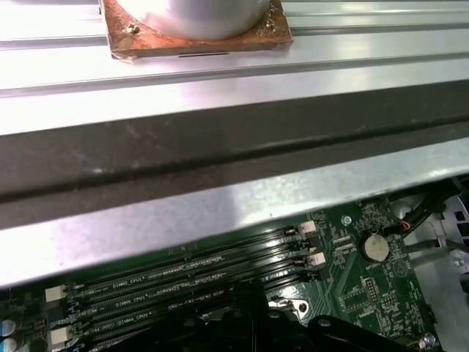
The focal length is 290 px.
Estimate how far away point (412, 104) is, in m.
0.053
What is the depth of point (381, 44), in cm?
29.8
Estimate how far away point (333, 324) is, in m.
0.103
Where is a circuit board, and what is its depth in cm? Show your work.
Position in the image: (308, 258)
Endpoints: (29, 285), (412, 269)
Size in pixels = sqrt((412 - 29)^2 + (285 - 269)^2) = 383 px
Real size ≈ 25.4 cm
Distance from the camera = focal length * real size / size in pixels = 290 * 25.4 / 383 = 19.2 cm
